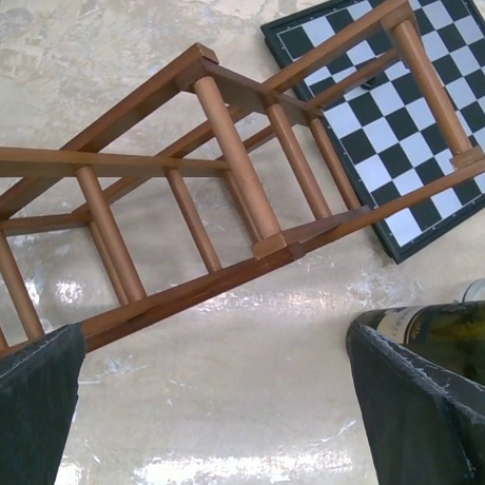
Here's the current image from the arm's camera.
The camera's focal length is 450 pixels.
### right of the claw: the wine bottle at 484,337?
Yes

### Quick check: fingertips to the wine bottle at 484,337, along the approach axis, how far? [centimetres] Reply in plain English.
In the pointing direction, the distance still to close between the jaws and the wine bottle at 484,337 is 9.2 centimetres.

